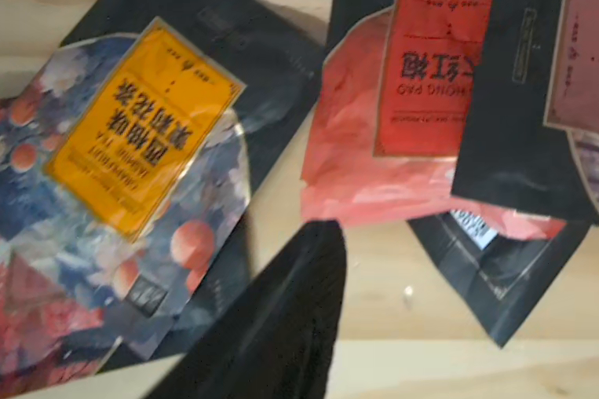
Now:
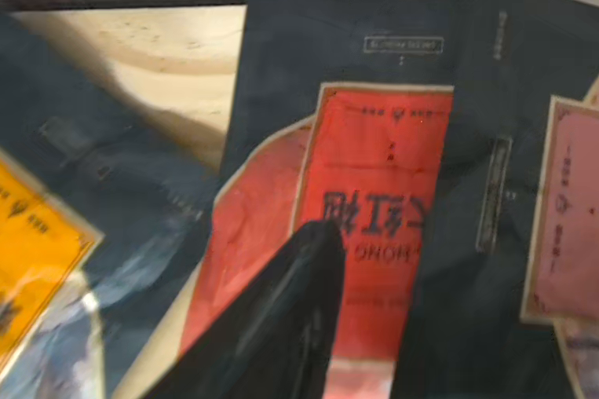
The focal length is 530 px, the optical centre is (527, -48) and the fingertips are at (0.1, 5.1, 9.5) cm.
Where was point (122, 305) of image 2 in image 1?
[261, 132]
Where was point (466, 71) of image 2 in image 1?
out of view
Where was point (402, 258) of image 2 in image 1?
[459, 93]
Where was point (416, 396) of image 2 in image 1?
[470, 174]
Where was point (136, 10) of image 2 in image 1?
out of view
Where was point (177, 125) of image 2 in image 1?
[292, 16]
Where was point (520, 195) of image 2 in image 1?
[543, 47]
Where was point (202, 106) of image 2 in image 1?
[309, 3]
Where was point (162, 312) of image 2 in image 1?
[289, 137]
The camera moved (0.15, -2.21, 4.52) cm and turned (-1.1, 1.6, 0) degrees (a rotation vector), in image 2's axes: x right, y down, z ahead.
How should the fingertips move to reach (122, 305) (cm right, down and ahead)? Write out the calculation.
In image 1: (261, 132)
Lens distortion: small
Corrected for the turn = (261, 132) rotated by (1.1, -1.6, 0) degrees = (244, 123)
Parallax in y = 123 − 305 = -182 px
Pixels from centre = 123 − (-48) = 171 px
Depth = (focal length × move down − pixels from centre × move ahead) ÷ parallax = (530 × (-2.21) − 171 × 4.52) ÷ (-182) = (-1171.3 − 772.92) ÷ (-182) = -1944.22 ÷ (-182) = 10.7 cm
Right of the camera ≈ -8.2 cm
Down from the camera ≈ 6.7 cm
Offset = (right, down, depth) − fingertips = (-8.2, 6.7, 10.7) − (0.1, 5.1, 9.5) = (-8.3, 1.6, 1.2) cm
Would closing now pinch that exact spot? no
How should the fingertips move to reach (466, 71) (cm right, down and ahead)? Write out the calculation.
In image 1: out of view, so can't triangulate
Depth by eye ≈ 12.0 cm
Right of the camera ≈ -1.4 cm
Down from the camera ≈ 2.5 cm
Offset = (right, down, depth) − fingertips = (-1.4, 2.5, 12.0) − (0.1, 5.1, 9.5) = (-1.5, -2.6, 2.5) cm
Would closing now pinch that exact spot? no
